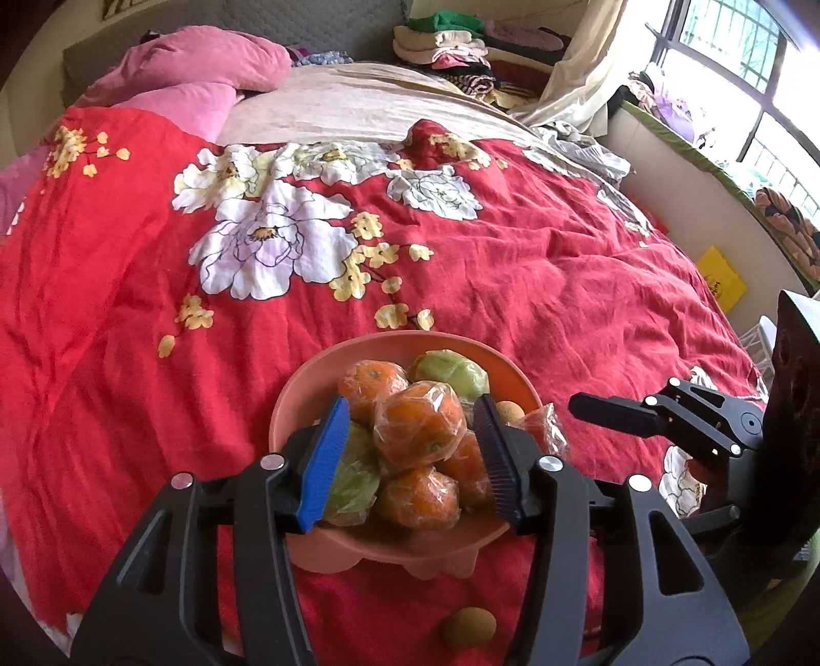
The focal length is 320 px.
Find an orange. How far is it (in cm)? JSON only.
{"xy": [419, 424], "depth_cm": 12.8}
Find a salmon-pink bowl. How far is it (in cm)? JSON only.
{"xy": [328, 549], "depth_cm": 11.8}
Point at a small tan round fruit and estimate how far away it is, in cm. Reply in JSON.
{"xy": [511, 412], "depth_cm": 17.1}
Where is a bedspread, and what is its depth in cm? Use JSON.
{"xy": [172, 273], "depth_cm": 21.0}
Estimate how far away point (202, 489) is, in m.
0.063
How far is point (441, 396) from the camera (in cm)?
13.5
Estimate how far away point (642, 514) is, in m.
0.051
